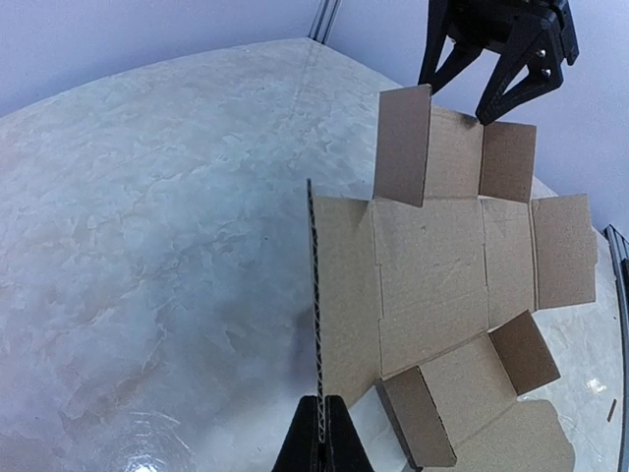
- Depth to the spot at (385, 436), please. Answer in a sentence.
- By my estimate, the spot at (385, 436) is 17.8 centimetres from the camera.
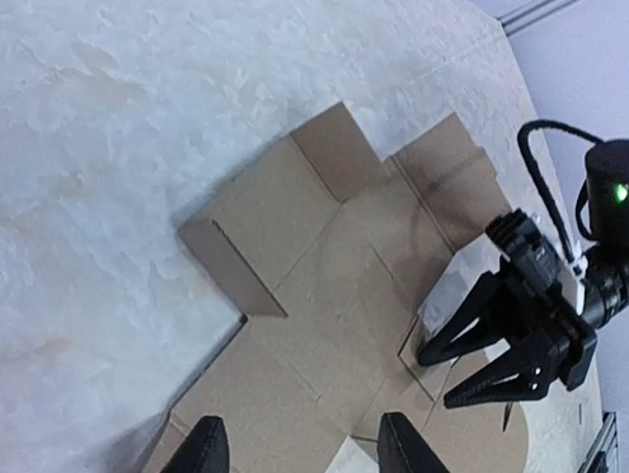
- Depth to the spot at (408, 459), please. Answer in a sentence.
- By my estimate, the spot at (408, 459) is 7.5 centimetres from the camera.
